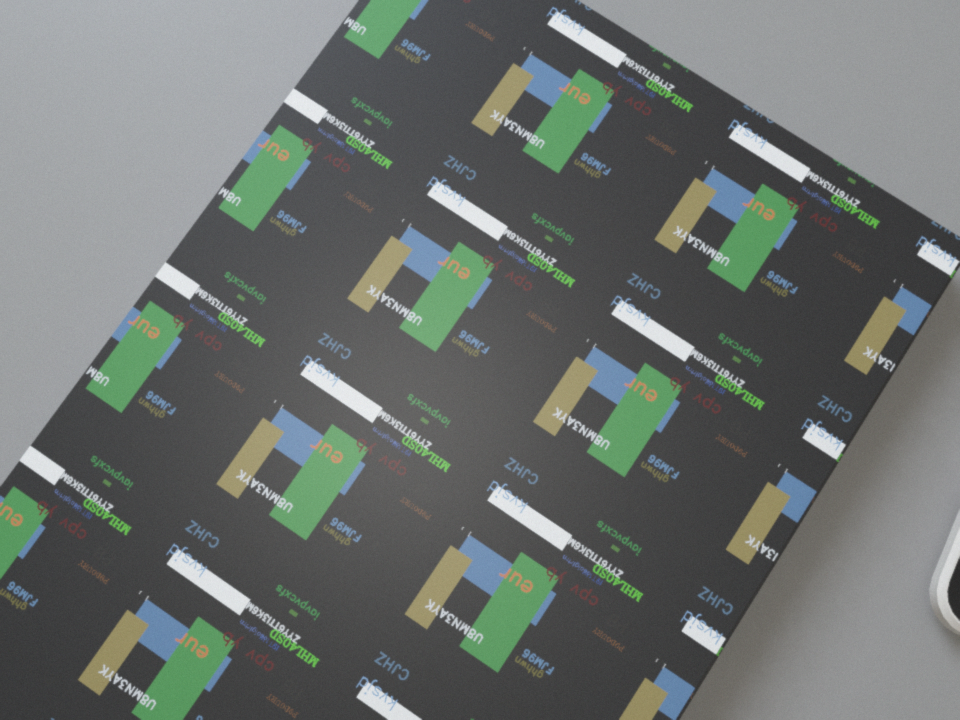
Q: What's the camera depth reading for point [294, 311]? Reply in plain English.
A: Point [294, 311] lies at roughly 0.293 metres from the camera.
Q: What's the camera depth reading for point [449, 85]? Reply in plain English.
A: Point [449, 85] lies at roughly 0.303 metres from the camera.
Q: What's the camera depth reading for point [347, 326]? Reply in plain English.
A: Point [347, 326] lies at roughly 0.292 metres from the camera.
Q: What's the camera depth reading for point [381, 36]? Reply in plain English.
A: Point [381, 36] lies at roughly 0.305 metres from the camera.
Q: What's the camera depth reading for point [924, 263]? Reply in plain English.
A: Point [924, 263] lies at roughly 0.295 metres from the camera.
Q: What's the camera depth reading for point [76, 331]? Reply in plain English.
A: Point [76, 331] lies at roughly 0.311 metres from the camera.
